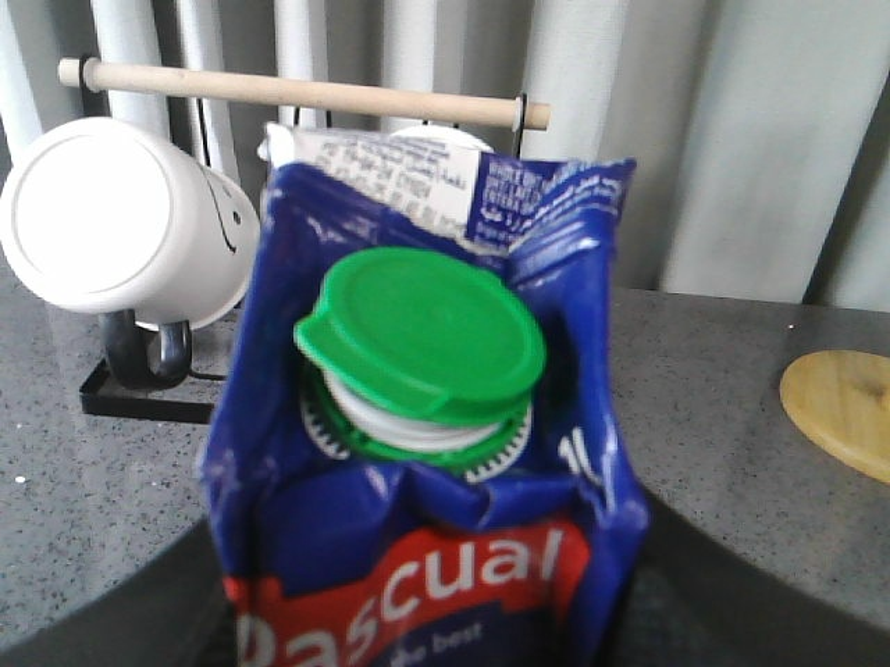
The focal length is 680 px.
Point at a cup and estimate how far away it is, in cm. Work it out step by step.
Position in the image: (121, 229)
Endpoints: (70, 311), (184, 153)
Size in pixels = sqrt((184 - 70)**2 + (311 - 153)**2) = 195 px
Actual size ~ 8.1 cm
Depth = focal length * actual size / size in pixels = 680 * 8.1 / 195 = 28.2 cm
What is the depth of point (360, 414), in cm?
7.7
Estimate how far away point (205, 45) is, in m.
0.46
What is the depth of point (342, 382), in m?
0.08
